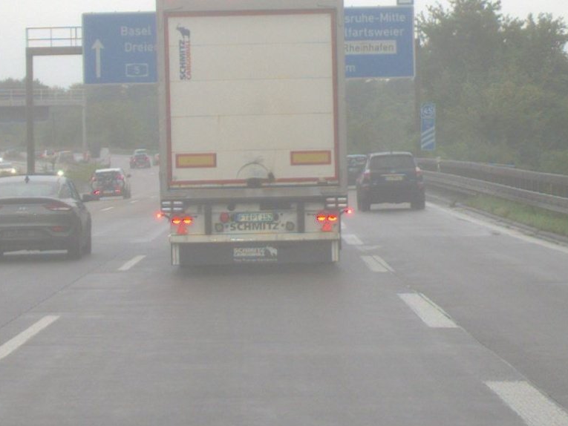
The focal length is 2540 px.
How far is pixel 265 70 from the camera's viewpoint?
1346 inches

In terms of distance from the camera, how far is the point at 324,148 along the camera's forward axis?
3422 cm

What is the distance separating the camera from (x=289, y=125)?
3422 cm

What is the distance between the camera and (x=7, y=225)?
40380 millimetres

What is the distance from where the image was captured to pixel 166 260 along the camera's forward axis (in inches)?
1347

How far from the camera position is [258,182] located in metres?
34.2

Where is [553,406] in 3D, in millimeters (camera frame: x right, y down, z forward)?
(1693, 1206, 15963)

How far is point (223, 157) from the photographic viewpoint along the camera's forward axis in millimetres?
34214

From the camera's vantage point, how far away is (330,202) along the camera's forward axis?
34246 mm

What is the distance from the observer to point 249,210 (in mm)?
34271
